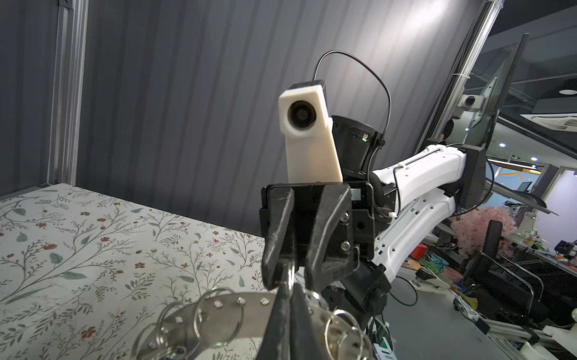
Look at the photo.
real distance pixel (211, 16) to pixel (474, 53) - 74.9 centimetres
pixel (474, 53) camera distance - 59.5 centimetres
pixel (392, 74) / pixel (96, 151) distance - 88.5 centimetres
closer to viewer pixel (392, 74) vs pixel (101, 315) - Pixel (101, 315)
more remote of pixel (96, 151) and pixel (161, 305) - Pixel (96, 151)
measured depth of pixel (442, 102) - 63.5 centimetres
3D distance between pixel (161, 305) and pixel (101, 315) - 7.6 centimetres
